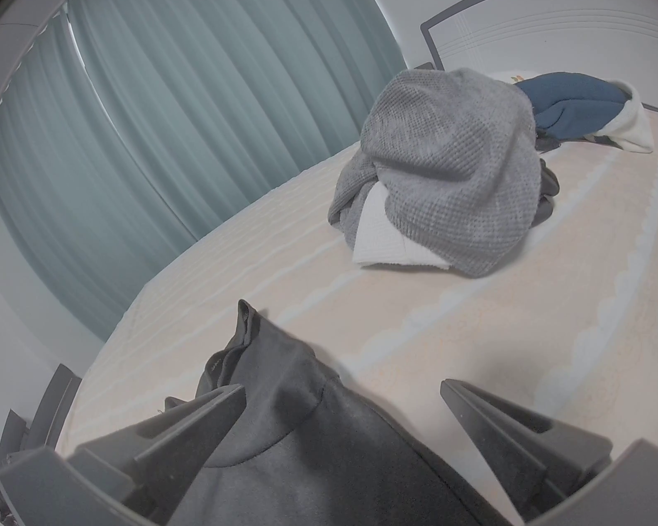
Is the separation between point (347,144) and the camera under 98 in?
Yes

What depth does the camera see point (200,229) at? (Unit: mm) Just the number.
1234

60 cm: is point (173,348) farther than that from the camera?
No

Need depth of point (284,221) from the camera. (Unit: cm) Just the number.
42.2

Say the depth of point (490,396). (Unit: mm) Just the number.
58

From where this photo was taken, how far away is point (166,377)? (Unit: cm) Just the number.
20.1

